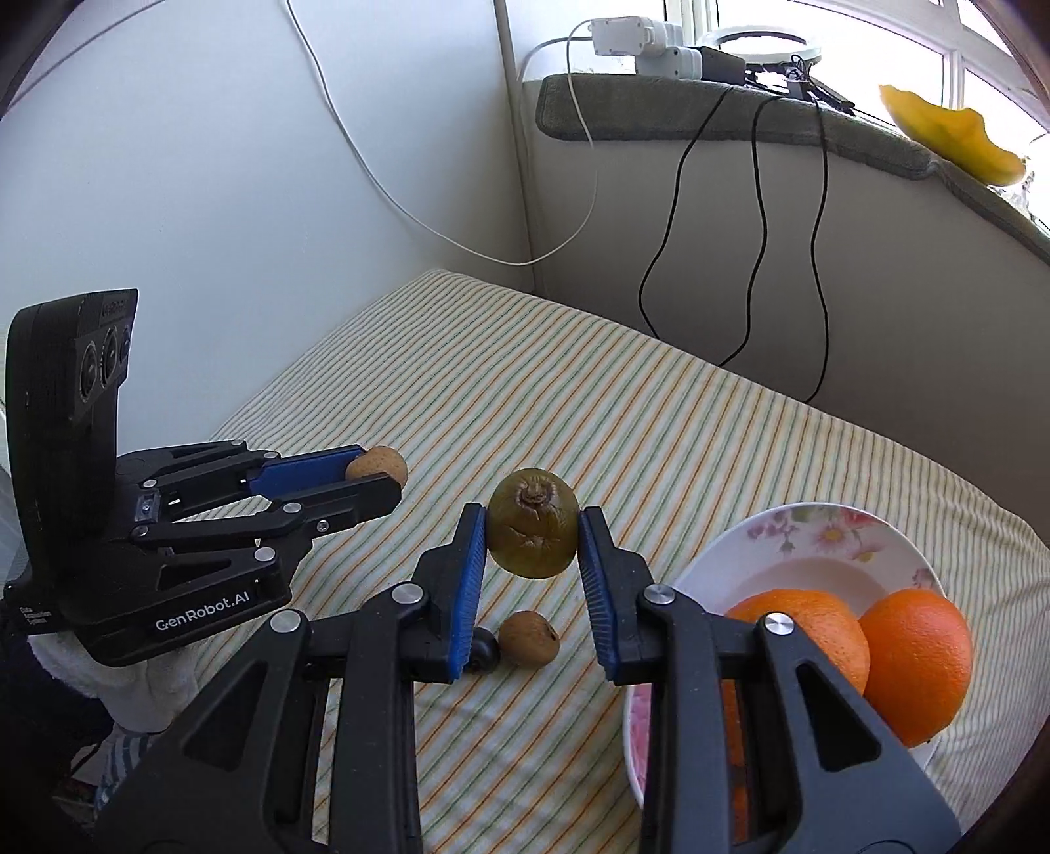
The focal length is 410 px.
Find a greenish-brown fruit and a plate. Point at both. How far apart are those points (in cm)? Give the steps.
Greenish-brown fruit: at (533, 533), depth ≈ 11.0 cm
Plate: at (819, 545), depth ≈ 15.2 cm
Gap in the image plane ≈ 14.4 cm
Depth gap = 15.2 − 11.0 = 4.2 cm
Distance = √(gap in the image plane² + depth gap²) = √(14.4² + 4.2²) = 15.0 cm
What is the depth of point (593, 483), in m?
0.224
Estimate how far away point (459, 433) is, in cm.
26.0
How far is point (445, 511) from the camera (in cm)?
22.2
